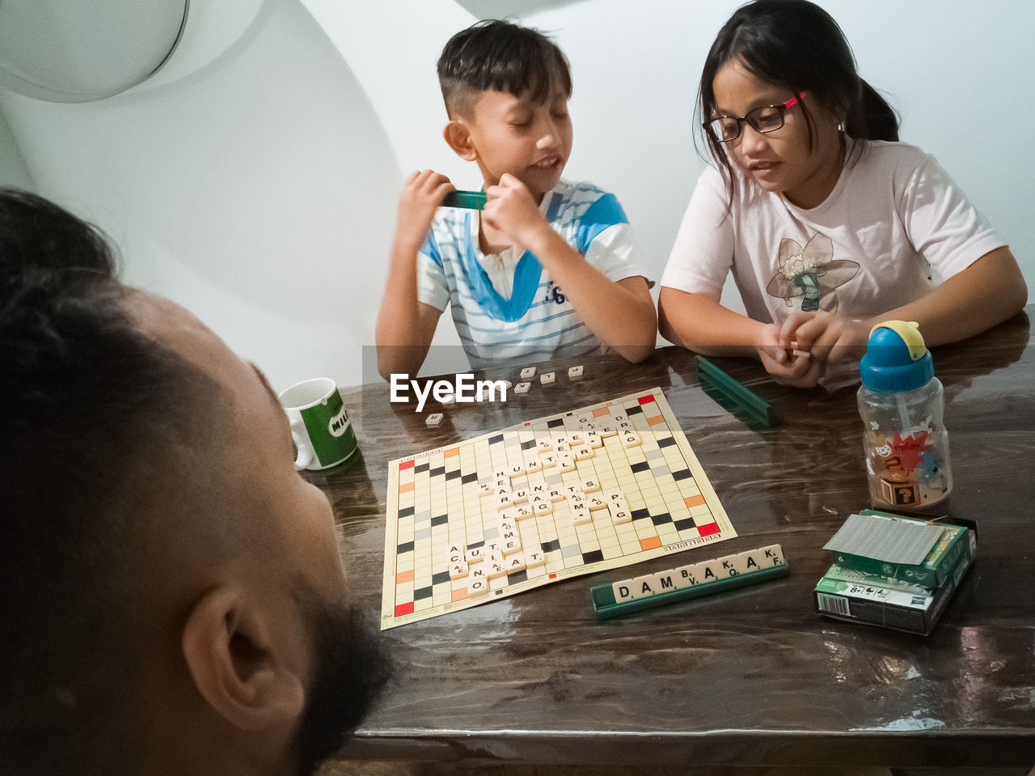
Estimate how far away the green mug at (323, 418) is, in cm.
108.5
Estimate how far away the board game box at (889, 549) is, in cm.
62.4
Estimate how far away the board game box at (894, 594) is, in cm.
62.0
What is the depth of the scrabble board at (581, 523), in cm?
89.6
